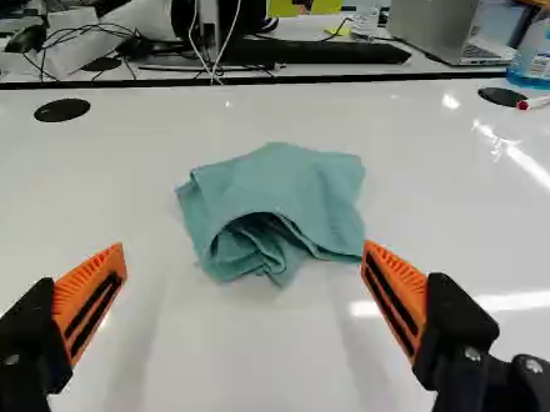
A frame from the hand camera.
I'd like the distance from the camera to the spot at pixel (x=439, y=304). (in cm) -> 12.7
Tell me the distance between the spot at pixel (x=28, y=397) and the spot at pixel (x=545, y=185). (in cm) -> 53.9
What distance separates the spot at pixel (x=224, y=119) from the camera in cm? -> 48.9
